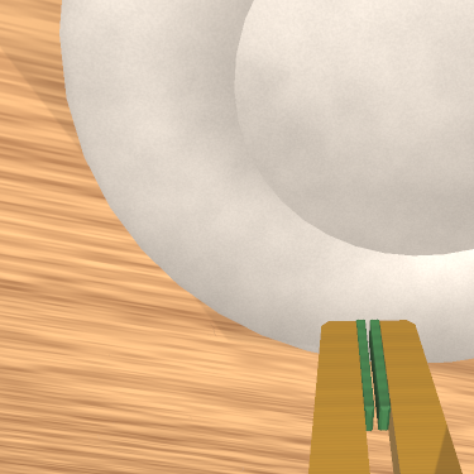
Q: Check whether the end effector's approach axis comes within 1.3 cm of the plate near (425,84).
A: No
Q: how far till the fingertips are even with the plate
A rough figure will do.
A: 10 cm
